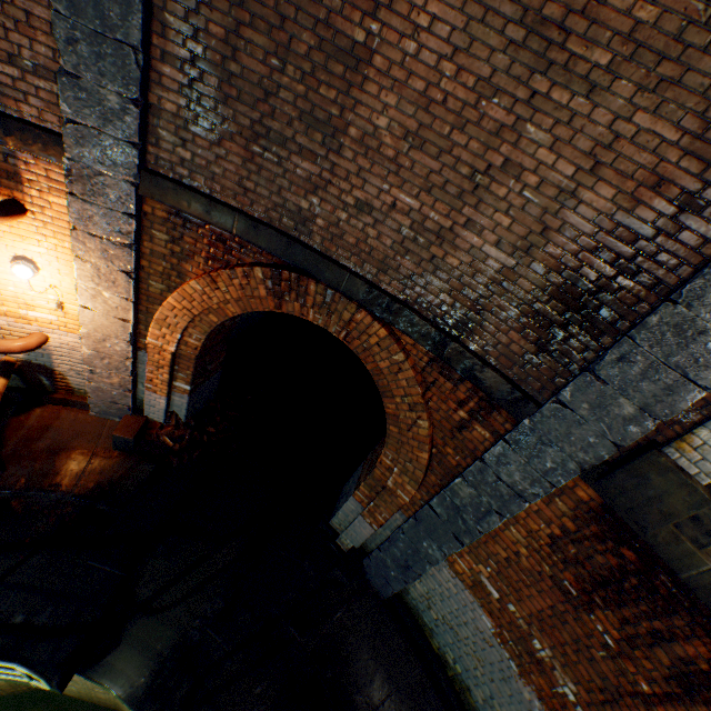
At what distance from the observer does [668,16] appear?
2.29m

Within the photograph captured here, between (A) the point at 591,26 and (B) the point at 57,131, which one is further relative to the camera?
(B) the point at 57,131

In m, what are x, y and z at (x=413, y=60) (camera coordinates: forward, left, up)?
(2.91, -0.48, 2.42)

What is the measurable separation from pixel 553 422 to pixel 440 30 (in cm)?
346

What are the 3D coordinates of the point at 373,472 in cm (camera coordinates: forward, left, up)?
(546, -28, -180)

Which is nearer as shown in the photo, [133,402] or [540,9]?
[540,9]

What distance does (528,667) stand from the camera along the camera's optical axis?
432 cm

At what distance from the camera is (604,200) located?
9.20 feet

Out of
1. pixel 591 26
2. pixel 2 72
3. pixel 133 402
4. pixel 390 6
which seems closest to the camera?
pixel 591 26

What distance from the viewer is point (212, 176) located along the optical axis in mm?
3807

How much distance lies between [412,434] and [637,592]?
8.47ft

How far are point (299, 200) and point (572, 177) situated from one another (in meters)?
2.54

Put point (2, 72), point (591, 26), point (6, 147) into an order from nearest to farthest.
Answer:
point (591, 26) < point (2, 72) < point (6, 147)

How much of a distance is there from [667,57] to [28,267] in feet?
21.3

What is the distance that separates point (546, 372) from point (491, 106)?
240 centimetres

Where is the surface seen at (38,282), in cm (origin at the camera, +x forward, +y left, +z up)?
(464, 414, 95)

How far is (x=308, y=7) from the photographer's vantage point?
9.50 ft

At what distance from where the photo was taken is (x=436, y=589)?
5285 millimetres

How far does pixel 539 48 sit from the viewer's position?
2.62 meters

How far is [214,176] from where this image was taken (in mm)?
3803

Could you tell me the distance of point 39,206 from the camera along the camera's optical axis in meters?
4.02

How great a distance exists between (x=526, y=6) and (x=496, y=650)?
22.1 ft

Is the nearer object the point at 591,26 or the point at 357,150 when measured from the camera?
the point at 591,26
